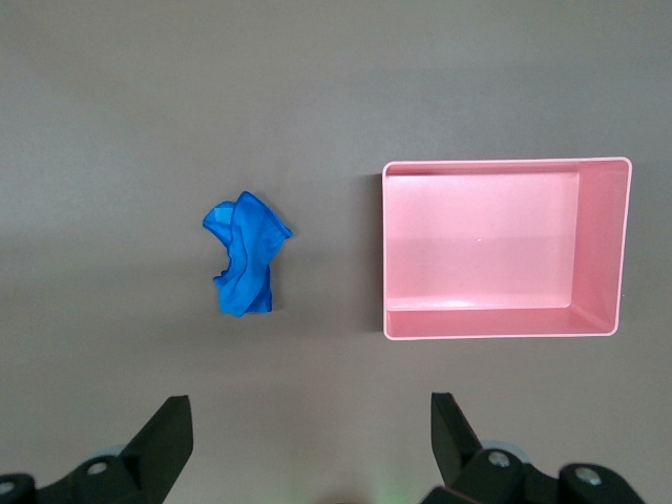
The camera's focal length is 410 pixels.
Input: What's the range from the camera to the spot at pixel (171, 308)?
(A) 663 mm (B) 950 mm
Output: A
Input: Range to the spot at pixel (440, 148)?
(A) 369 mm (B) 608 mm (C) 1001 mm (D) 224 mm
Output: B
Input: how far between the spot at pixel (290, 471) and the spot at pixel (171, 308)
(A) 48 mm (B) 352 mm (C) 93 mm (D) 181 mm
Output: B
Input: the spot at pixel (290, 471) vs the spot at pixel (500, 108), which is further away
(A) the spot at pixel (500, 108) (B) the spot at pixel (290, 471)
Output: B
